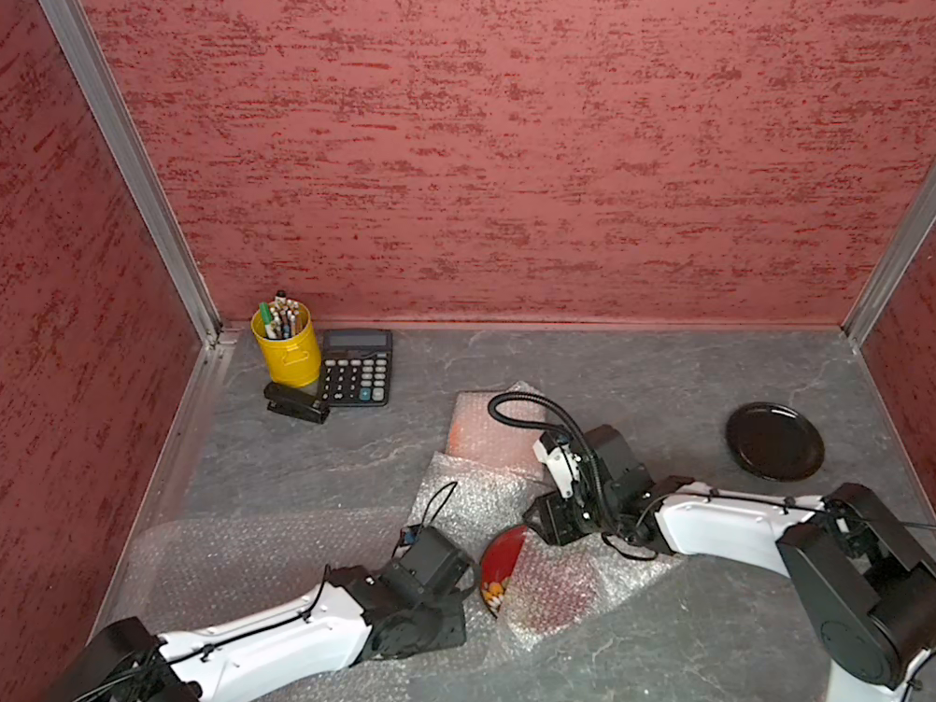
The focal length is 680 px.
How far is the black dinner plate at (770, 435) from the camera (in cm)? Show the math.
Edges: (726, 435), (815, 435)
Real span ≈ 14.0 cm
Span in the image = 815 − 726 = 89 px
Distance = focal length × real span ÷ span in the image = 680 × 14.0 ÷ 89 = 107.0 cm
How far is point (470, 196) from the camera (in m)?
1.048
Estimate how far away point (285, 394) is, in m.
1.103
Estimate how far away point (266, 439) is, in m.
1.080
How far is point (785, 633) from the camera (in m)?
0.890
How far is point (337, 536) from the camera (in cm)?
96.5
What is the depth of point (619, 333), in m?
1.238
